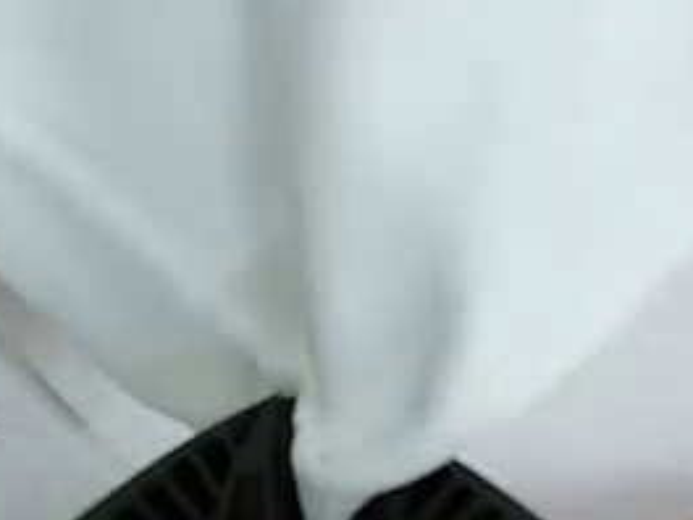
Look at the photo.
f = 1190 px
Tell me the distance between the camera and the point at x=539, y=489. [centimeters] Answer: Estimated at 20.9 centimetres.
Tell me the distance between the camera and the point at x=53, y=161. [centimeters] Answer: Estimated at 14.8 centimetres.
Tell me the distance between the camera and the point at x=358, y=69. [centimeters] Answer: Estimated at 12.8 centimetres.
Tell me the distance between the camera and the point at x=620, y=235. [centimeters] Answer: Estimated at 14.3 centimetres.
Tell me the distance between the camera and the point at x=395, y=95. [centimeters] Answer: Estimated at 12.9 centimetres.
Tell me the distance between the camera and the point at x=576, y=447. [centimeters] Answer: Estimated at 20.5 centimetres.
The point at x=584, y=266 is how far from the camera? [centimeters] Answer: The depth is 14.2 centimetres.
